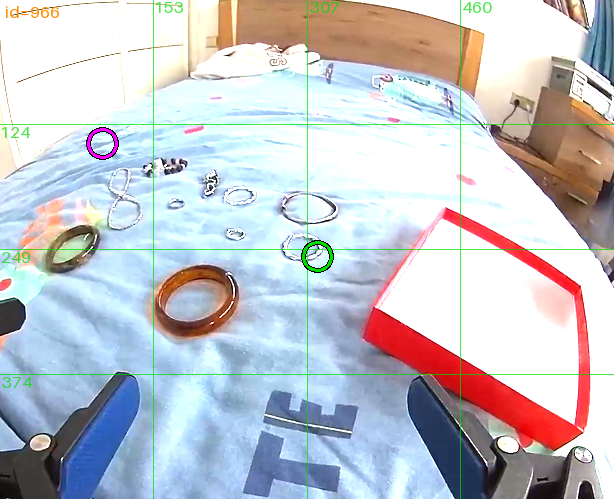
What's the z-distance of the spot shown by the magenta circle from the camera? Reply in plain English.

Looks like 56.3 centimetres.

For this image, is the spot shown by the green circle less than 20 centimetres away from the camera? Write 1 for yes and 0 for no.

0

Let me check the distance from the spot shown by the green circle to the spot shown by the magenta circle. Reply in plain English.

About 57.5 centimetres, straight-line.

